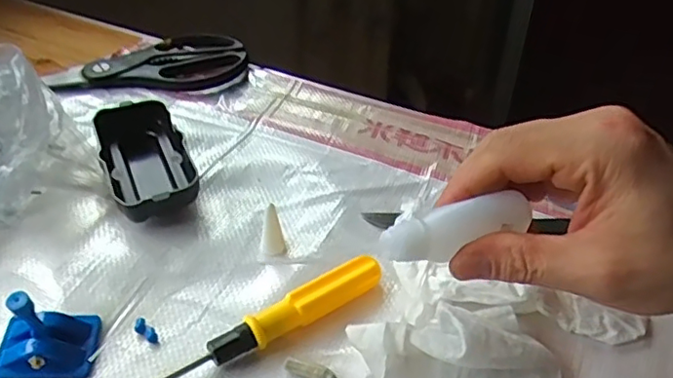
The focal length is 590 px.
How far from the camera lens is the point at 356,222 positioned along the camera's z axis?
1.204 ft

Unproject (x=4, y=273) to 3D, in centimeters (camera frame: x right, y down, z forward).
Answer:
(-18.9, 4.8, 33.6)

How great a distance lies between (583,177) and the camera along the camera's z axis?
0.760ft

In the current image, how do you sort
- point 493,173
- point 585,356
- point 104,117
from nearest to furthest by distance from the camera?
point 493,173 < point 585,356 < point 104,117

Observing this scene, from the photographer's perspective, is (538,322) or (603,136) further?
(538,322)

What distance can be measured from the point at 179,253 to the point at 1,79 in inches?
6.40

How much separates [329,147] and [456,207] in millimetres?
196

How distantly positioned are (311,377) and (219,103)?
265 mm

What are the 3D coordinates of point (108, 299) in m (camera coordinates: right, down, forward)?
(-0.123, 0.060, 0.318)

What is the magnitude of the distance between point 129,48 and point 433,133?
0.979ft

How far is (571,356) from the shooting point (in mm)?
296

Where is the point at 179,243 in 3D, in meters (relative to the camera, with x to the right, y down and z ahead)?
(-0.093, 0.032, 0.350)

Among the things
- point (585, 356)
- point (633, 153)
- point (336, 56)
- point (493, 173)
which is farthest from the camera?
point (336, 56)

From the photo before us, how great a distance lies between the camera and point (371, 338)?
269mm

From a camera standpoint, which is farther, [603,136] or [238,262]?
[238,262]

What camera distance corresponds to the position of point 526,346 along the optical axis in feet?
0.920

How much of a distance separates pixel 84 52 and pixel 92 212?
236 mm

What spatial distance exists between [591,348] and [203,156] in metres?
0.278

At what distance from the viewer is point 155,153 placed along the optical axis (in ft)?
1.397

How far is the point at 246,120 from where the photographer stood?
1.499ft

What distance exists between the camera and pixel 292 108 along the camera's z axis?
0.471 meters

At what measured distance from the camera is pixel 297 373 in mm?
283

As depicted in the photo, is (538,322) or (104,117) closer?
(538,322)
